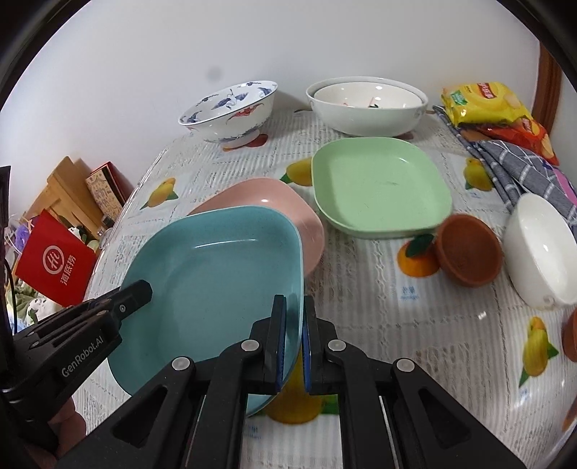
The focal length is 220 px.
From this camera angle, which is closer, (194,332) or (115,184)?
(194,332)

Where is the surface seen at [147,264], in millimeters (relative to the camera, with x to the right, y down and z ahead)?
(-123, 15, 159)

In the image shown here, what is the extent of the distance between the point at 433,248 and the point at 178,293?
23.2 cm

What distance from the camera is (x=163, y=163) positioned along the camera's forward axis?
1.256 feet

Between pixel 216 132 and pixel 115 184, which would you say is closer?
pixel 216 132

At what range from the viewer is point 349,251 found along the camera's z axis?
20.0 centimetres

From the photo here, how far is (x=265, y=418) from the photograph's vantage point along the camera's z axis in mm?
131

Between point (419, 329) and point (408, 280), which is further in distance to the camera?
point (408, 280)

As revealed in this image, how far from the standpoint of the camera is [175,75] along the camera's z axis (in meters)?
0.332

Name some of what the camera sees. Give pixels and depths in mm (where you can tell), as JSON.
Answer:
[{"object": "green plate", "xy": [379, 188], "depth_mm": 236}, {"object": "small brown bowl", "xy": [469, 249], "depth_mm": 159}, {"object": "checked cloth", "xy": [519, 166]}, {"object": "white bowl", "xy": [364, 105]}]

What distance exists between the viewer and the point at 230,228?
171mm

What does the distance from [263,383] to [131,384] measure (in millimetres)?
113

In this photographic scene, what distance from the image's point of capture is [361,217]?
0.219m

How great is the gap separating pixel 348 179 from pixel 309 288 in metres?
0.141

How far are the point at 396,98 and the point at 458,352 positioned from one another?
39.9cm

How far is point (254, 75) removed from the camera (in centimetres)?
34.9

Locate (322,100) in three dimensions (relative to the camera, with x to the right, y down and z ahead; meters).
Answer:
(0.051, -0.251, 0.321)

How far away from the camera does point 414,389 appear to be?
52 millimetres
